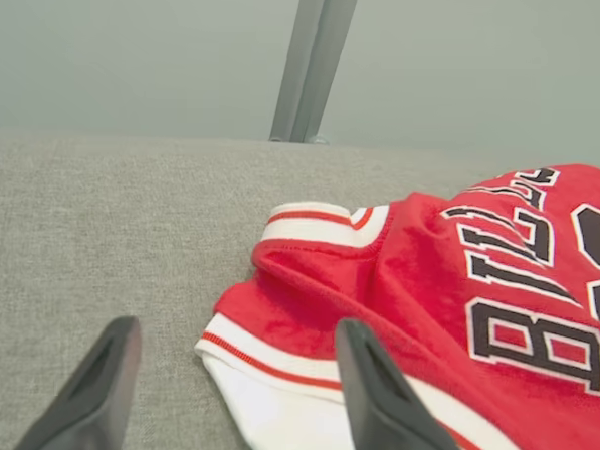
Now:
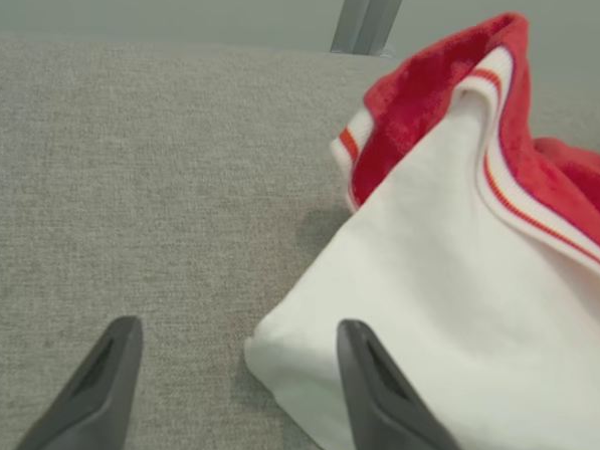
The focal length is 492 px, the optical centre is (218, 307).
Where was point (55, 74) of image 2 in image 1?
[17, 160]
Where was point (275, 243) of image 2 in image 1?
[185, 284]
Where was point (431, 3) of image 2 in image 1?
[353, 97]
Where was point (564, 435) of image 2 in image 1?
hidden
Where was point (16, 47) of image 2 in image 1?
out of view
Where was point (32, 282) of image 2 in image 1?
out of view
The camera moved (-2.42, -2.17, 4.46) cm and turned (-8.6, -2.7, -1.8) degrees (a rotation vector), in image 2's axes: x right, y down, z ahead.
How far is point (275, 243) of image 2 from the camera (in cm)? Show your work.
Match in image 1: (185, 284)
Lens distortion: small
Without the rotation = (185, 284) rotated by (8.6, 2.7, 1.8) degrees = (210, 208)
Disparity in x = 210 - 275 = -65 px
Pixels from centre = 210 - 218 = -8 px
Depth = (focal length * move right - pixels from centre * move ahead) / disparity = (492 * (-2.42) - (-8) * 4.46) / (-65) = (-1190.64 - (-35.68)) / (-65) = -1154.96 / (-65) = 17.8 cm
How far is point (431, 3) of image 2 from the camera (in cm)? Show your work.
Match in image 1: (353, 97)
Lens distortion: too large to triangulate
Depth ~ 56.9 cm
